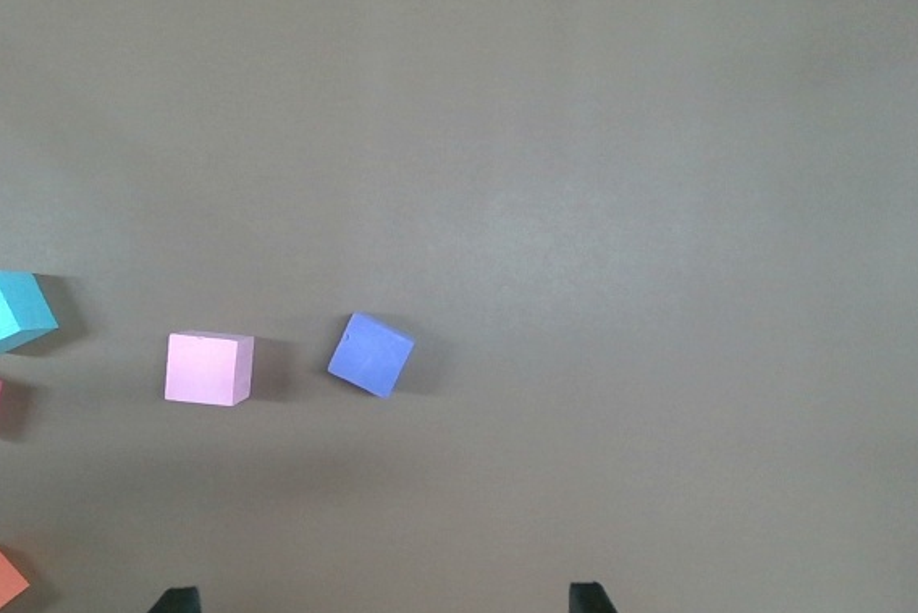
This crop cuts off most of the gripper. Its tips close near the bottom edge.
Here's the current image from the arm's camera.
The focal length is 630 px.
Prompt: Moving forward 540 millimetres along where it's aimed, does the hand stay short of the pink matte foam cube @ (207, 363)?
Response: No.

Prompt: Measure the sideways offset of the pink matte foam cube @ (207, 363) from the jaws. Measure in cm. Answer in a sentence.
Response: The side offset from the fingertips to the pink matte foam cube @ (207, 363) works out to 18.3 centimetres to the left.

